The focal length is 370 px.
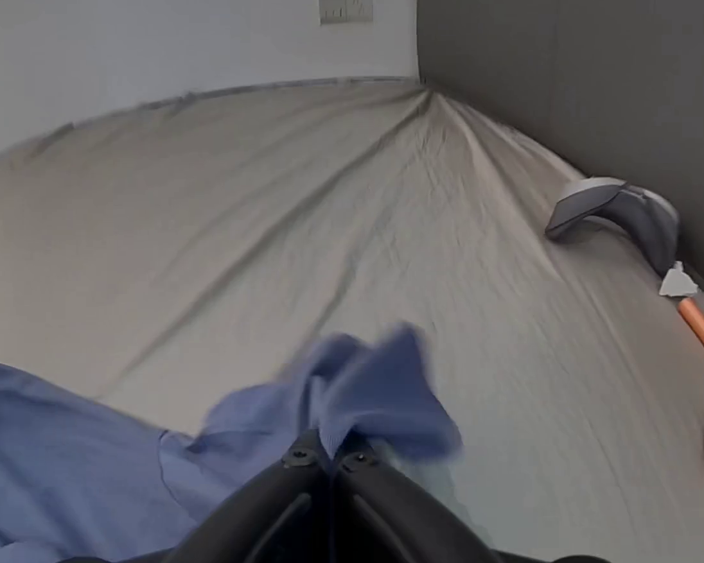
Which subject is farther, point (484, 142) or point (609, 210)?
point (484, 142)

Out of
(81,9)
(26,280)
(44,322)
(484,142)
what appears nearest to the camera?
(44,322)

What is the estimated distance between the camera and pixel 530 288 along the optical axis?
13.43 inches

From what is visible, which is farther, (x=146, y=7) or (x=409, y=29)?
(x=409, y=29)

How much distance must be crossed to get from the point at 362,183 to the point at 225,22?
92.2 centimetres

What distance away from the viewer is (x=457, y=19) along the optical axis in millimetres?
770

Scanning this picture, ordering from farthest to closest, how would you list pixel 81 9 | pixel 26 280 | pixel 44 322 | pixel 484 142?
pixel 81 9 > pixel 484 142 > pixel 26 280 > pixel 44 322

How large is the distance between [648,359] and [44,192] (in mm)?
1040

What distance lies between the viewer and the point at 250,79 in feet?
3.55

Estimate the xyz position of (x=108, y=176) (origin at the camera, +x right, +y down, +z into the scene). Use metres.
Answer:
(-0.484, -0.211, 0.602)

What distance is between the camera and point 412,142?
62.5cm

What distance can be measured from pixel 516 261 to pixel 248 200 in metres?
0.35

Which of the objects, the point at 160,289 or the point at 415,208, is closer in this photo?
the point at 160,289

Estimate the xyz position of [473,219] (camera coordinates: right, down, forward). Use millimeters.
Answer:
(151, -76, 434)

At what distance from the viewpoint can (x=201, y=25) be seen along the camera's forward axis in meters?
0.92

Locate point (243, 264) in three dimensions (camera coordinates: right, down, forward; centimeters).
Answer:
(-11.6, -1.8, 37.8)

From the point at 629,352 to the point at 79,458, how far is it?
47.3cm

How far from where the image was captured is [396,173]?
0.53 m

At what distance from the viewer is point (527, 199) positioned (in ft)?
1.56

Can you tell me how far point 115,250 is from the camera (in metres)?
0.41

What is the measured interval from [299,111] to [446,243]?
0.60m

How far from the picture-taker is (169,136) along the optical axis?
74.5 centimetres

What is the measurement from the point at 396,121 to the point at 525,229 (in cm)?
42.0
